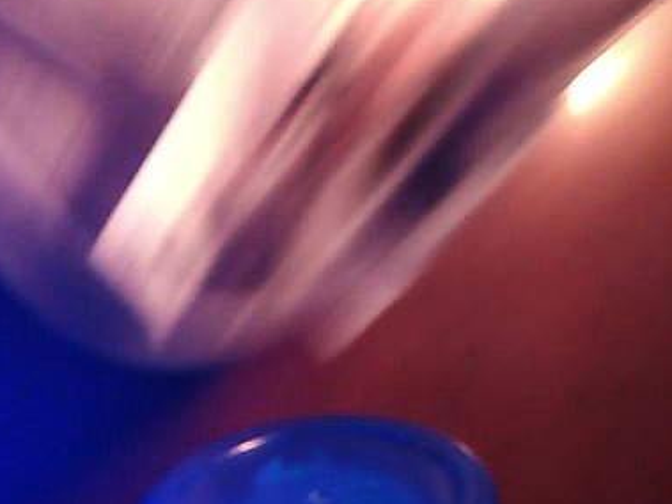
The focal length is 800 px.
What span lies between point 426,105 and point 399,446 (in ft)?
0.15

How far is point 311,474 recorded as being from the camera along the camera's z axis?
8.5 centimetres

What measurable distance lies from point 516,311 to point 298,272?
0.375 feet

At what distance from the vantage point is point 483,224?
0.21 m

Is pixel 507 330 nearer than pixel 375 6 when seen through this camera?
No

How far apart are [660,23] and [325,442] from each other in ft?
0.63

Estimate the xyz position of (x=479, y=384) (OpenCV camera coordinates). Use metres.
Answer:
(0.037, 0.034, 0.206)

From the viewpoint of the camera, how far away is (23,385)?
186mm

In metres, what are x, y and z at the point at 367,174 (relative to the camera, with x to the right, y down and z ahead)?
(0.004, -0.010, 0.108)

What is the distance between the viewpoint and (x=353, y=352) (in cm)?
20.1

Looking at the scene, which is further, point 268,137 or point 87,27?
point 87,27

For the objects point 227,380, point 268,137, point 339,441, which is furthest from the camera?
point 227,380

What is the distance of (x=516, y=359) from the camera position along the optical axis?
209 mm

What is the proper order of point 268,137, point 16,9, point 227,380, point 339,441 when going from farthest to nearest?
point 227,380, point 16,9, point 268,137, point 339,441

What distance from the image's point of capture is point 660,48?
230 millimetres

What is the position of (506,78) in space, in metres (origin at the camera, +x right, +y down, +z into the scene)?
(0.023, -0.023, 0.108)

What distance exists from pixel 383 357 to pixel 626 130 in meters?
0.10

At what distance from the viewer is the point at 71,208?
138mm

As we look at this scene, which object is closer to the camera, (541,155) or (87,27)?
(87,27)

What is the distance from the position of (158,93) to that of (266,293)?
0.05 meters

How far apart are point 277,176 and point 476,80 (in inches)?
1.16

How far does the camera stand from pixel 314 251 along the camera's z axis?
0.11 m

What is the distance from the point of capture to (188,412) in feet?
0.63
